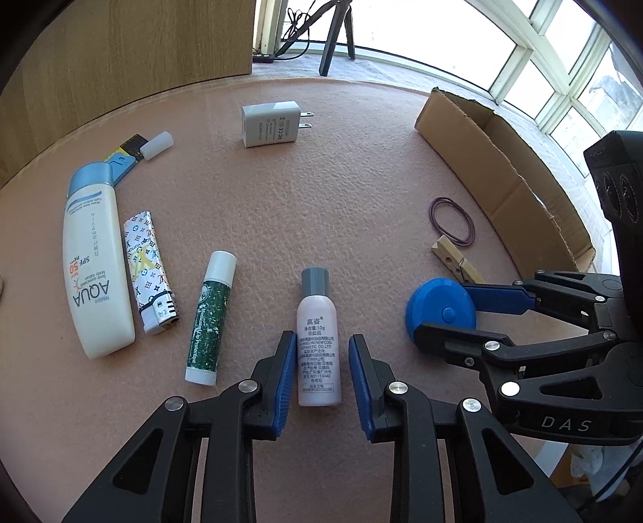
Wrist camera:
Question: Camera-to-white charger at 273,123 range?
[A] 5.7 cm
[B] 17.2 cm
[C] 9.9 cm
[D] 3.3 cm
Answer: B

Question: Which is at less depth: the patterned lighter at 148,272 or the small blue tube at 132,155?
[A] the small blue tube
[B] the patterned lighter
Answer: B

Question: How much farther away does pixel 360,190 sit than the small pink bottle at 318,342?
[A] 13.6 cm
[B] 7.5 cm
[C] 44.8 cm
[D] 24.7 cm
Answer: B

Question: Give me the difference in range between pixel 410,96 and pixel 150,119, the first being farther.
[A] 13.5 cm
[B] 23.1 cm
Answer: A

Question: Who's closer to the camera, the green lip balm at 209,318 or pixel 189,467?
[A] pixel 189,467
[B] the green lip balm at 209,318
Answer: A

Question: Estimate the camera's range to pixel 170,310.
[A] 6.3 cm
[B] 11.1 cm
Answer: B

